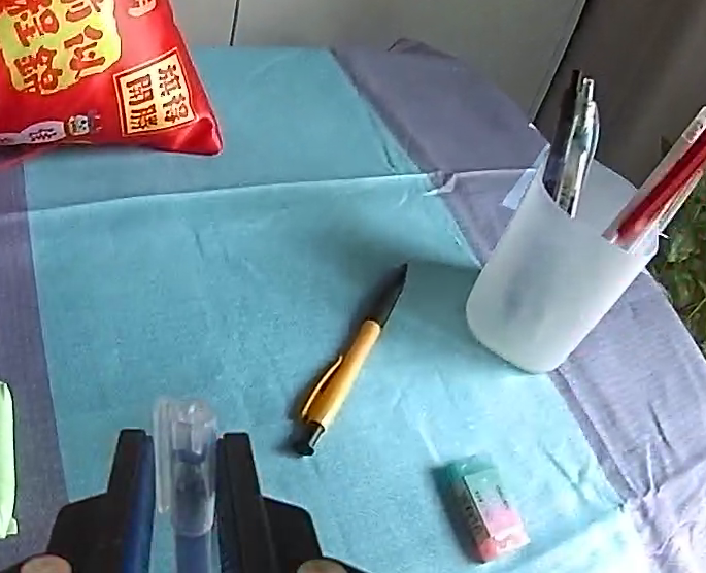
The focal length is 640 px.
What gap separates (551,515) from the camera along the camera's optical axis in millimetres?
280

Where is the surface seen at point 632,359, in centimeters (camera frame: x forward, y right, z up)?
(37.3, 18.0, -4.4)

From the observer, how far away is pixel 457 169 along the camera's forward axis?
1.450 feet

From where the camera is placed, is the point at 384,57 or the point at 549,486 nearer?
the point at 549,486

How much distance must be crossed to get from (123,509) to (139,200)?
0.26 meters

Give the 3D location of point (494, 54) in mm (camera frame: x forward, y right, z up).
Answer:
(878, 222, 335)

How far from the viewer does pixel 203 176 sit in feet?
1.19

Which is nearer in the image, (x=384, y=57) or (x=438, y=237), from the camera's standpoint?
(x=438, y=237)

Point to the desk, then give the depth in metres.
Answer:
[242,238], 0.337 metres

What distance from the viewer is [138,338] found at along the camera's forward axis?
10.89 inches

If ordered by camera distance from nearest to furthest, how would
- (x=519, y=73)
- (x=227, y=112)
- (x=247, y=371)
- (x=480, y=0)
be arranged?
(x=247, y=371)
(x=227, y=112)
(x=480, y=0)
(x=519, y=73)

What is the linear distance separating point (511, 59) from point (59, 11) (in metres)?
0.77

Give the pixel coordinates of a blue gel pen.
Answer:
(193,547)

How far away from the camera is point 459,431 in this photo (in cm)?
29.8

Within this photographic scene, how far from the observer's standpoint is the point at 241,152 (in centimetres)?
38.7

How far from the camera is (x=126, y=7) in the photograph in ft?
0.95

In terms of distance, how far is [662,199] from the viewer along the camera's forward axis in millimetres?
284

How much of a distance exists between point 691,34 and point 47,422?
92.2 cm

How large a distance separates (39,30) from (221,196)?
0.14 m
